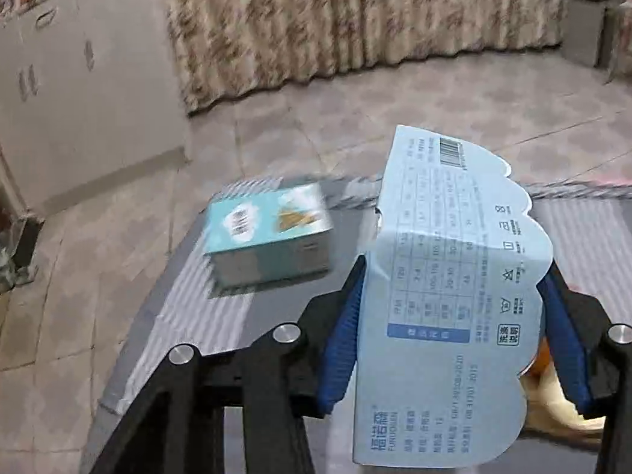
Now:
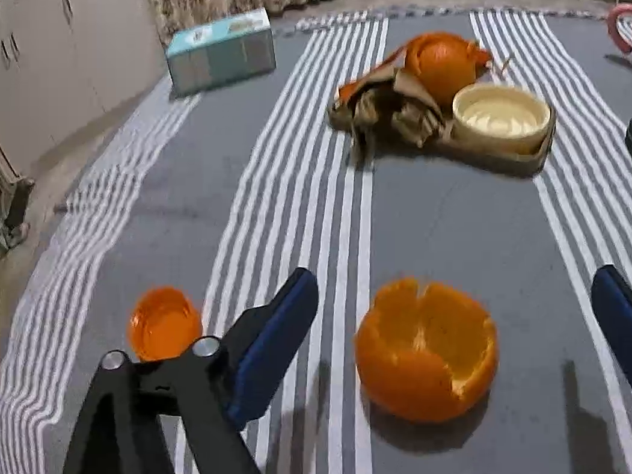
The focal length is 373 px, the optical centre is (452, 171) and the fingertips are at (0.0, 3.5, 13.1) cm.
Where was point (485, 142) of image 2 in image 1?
[579, 432]
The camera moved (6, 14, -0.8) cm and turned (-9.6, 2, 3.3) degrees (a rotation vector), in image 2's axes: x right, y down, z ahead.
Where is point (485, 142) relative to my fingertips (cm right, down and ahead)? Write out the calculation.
Same point in image 1: (579, 432)
Lens distortion: too large to triangulate
Depth ≈ 21.2 cm
Right of the camera = (x − centre x) × depth ÷ focal length = (485 − 452) × 21.2 ÷ 373 = 1.9 cm
Down from the camera = (y − centre y) × depth ÷ focal length = (142 − 171) × 21.2 ÷ 373 = -1.6 cm
From the fingertips = (right, down, depth) − fingertips = (1.9, -1.6, 21.2) − (0.0, 3.5, 13.1) = (1.9, -5.1, 8.1) cm
Between the fingers? no
